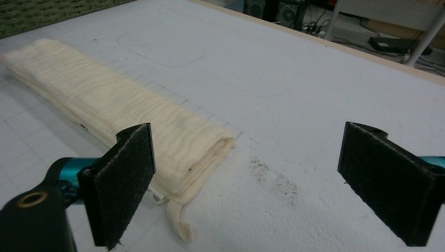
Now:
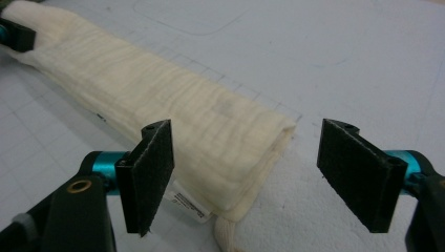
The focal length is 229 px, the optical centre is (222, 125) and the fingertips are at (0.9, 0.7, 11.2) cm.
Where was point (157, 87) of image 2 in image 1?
[132, 105]
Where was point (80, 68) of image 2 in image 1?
[72, 87]
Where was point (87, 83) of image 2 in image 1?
[76, 99]
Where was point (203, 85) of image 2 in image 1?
[167, 105]
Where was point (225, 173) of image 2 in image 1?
[175, 166]
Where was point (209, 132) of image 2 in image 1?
[167, 139]
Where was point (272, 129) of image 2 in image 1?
[212, 138]
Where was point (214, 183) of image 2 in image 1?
[166, 173]
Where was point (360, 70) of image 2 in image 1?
[291, 101]
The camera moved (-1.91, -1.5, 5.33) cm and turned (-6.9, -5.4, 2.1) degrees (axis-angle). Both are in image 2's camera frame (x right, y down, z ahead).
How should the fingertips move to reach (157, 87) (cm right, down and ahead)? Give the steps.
In image 1: (132, 105)
Lens distortion: small
Corrected for the turn = (132, 105) rotated by (6.9, 5.4, -2.1) degrees = (154, 81)
Disparity in y = 81 - 87 = -6 px, too small to triangulate
Depth ≈ 16.7 cm
Right of the camera = (x - centre x) · depth / focal length = (157 - 222) · 16.7 / 229 = -4.7 cm
Down from the camera = (y - centre y) · depth / focal length = (87 - 125) · 16.7 / 229 = -2.8 cm
Offset = (right, down, depth) - fingertips = (-4.7, -2.8, 16.7) - (0.9, 0.7, 11.2) = (-5.6, -3.5, 5.5) cm
Between the fingers? no
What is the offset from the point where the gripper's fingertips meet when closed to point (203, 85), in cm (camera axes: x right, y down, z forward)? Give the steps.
In image 1: (167, 105)
Lens distortion: small
Corrected for the turn = (167, 105) rotated by (6.9, 5.4, -2.1) degrees = (187, 79)
Disparity in x = 187 - 203 = -16 px
Pixels from centre = 187 - 222 = -35 px
Depth = (focal length · move right - pixels from centre · move ahead) / disparity = (229 · (-1.91) - (-35) · 5.33) / (-16) = (-437.39 - (-186.55)) / (-16) = -250.84 / (-16) = 15.7 cm
Right of the camera = (x - centre x) · depth / focal length = (203 - 222) · 15.7 / 229 = -1.3 cm
Down from the camera = (y - centre y) · depth / focal length = (85 - 125) · 15.7 / 229 = -2.7 cm
Offset = (right, down, depth) - fingertips = (-1.3, -2.7, 15.7) - (0.9, 0.7, 11.2) = (-2.2, -3.4, 4.5) cm
Between the fingers? no
